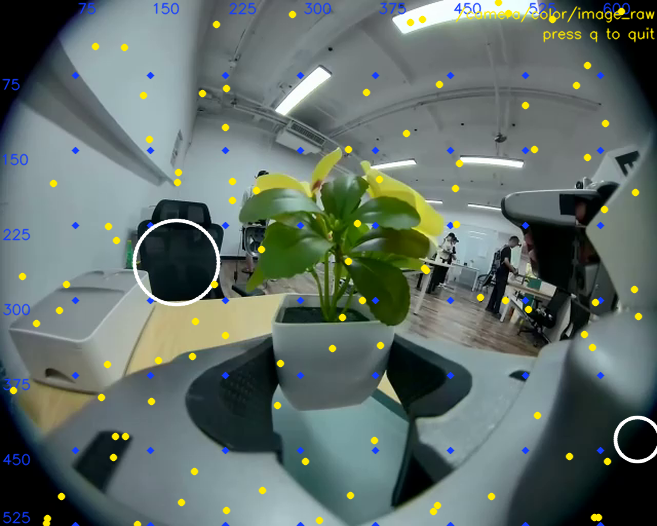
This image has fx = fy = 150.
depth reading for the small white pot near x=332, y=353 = 0.2 feet.
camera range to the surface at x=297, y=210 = 0.2 feet.
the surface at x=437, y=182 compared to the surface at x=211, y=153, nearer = The surface at x=211, y=153.
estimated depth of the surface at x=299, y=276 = 10.0 feet.
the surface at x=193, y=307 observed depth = 1.0 feet.
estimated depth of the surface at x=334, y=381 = 0.2 feet.
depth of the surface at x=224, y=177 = 9.0 feet.
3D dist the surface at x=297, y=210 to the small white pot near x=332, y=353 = 0.2 feet.
